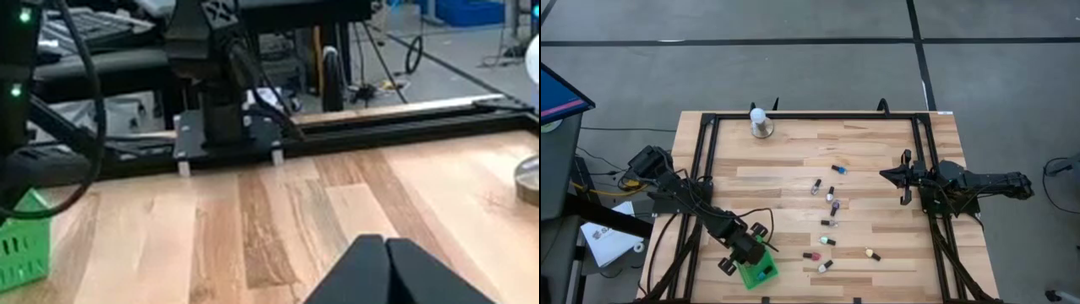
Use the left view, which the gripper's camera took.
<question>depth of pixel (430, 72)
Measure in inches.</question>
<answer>165.1 inches.</answer>
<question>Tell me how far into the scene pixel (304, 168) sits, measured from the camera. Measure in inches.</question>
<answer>28.7 inches.</answer>
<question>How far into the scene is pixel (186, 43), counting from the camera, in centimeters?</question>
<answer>71.0 centimeters.</answer>
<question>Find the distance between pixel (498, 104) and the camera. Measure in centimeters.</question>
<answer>83.0 centimeters.</answer>
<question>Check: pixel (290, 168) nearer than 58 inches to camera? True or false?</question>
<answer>True.</answer>
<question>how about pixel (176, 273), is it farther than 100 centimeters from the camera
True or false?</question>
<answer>False.</answer>
